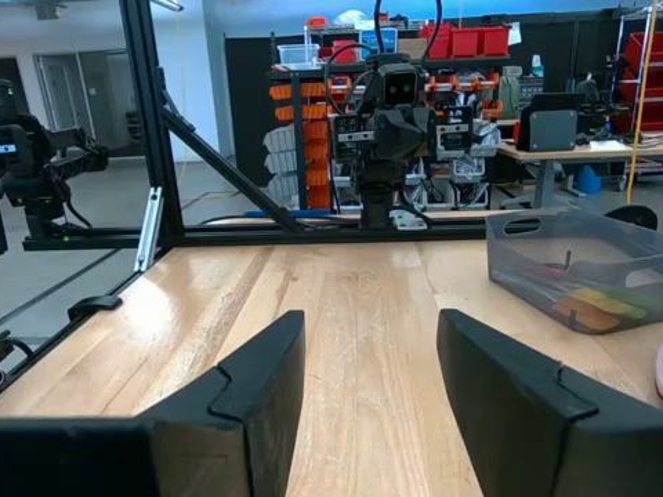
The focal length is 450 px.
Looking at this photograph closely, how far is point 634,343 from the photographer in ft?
1.421

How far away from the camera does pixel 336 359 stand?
1.415ft

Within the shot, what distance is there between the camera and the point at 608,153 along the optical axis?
6.966 ft

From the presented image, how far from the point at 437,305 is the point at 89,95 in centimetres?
537.9

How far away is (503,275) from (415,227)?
0.751ft

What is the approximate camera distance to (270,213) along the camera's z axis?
761 mm

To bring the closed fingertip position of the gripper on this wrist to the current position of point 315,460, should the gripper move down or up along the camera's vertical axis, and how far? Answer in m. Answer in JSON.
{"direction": "down", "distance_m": 0.131}

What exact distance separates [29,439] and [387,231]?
73.5cm

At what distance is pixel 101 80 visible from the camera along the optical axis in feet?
15.712

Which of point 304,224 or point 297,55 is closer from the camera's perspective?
point 304,224

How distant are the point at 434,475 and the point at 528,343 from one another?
20.3cm

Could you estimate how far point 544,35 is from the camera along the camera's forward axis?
4150 millimetres

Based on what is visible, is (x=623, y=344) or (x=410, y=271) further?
(x=410, y=271)

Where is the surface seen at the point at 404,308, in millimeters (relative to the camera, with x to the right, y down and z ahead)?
(85, 71, 528)

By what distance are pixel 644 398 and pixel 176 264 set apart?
0.615m

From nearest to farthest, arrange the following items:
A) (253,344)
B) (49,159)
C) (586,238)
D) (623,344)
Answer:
(253,344) → (623,344) → (586,238) → (49,159)

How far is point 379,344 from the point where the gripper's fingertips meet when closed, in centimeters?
35.7

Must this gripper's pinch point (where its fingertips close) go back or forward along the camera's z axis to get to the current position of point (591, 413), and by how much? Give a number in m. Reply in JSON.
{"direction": "back", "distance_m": 0.050}

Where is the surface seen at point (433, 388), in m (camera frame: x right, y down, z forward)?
(0.087, 0.121, 0.384)

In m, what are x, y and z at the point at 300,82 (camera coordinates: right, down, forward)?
(-0.185, -0.986, 2.650)

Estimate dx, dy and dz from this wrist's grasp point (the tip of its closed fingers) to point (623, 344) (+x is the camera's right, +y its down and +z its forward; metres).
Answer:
(0.274, 0.074, 0.322)

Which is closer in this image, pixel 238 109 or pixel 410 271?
pixel 410 271

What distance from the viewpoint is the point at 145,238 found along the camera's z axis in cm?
71.7

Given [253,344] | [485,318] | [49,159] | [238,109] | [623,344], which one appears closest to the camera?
[253,344]

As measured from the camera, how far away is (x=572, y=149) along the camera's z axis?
7.277 feet

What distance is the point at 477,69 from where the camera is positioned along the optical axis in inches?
89.12

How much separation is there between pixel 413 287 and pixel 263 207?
307 millimetres
